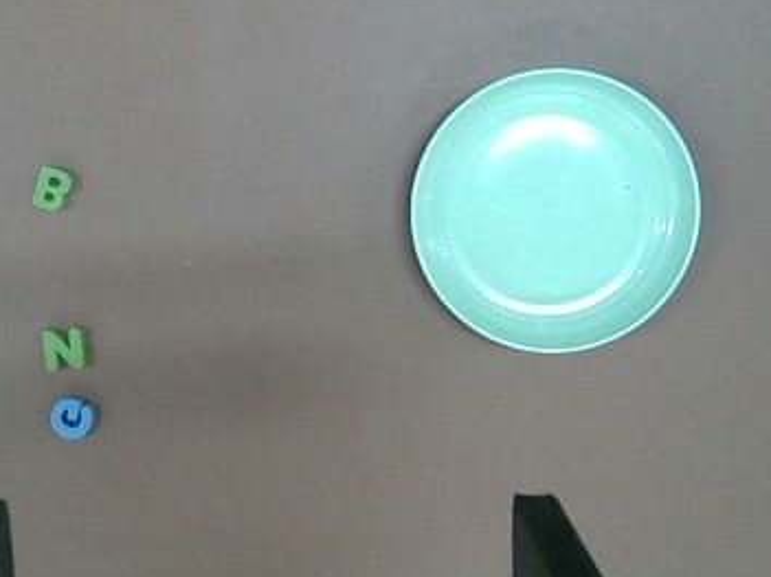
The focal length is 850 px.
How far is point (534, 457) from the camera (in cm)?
62.4
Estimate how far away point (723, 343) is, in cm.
60.7
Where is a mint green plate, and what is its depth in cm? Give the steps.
Location: (556, 189)
Edges: (411, 210), (699, 210)
Size in the image = 699 - 411 = 288 px
True size ≈ 19.8 cm
Distance from the camera = focal length · true size / size in the image = 850 · 19.8 / 288 = 58.4 cm
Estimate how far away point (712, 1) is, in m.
0.59
